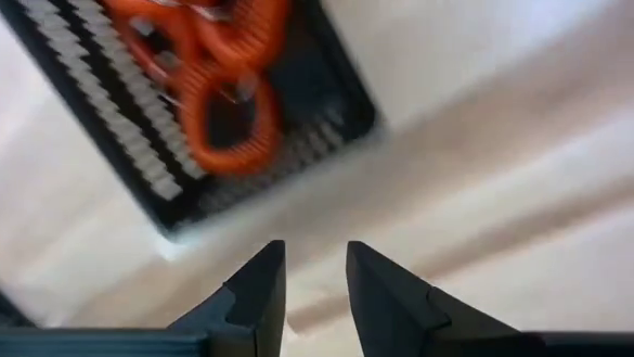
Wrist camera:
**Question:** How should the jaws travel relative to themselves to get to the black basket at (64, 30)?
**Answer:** 112 mm to the left, 73 mm up and 76 mm forward

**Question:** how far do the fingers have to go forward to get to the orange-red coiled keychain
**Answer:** approximately 74 mm

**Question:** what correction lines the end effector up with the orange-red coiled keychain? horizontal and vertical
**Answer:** 38 mm to the left and 67 mm up

